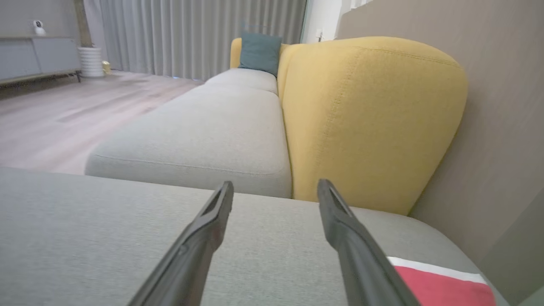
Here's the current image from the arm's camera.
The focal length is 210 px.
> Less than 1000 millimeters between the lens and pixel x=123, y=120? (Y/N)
N
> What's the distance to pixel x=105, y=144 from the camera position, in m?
0.549
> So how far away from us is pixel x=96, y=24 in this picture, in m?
2.859
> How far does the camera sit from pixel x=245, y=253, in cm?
27.4
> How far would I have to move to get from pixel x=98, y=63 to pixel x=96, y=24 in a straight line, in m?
0.778
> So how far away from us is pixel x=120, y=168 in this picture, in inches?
20.4
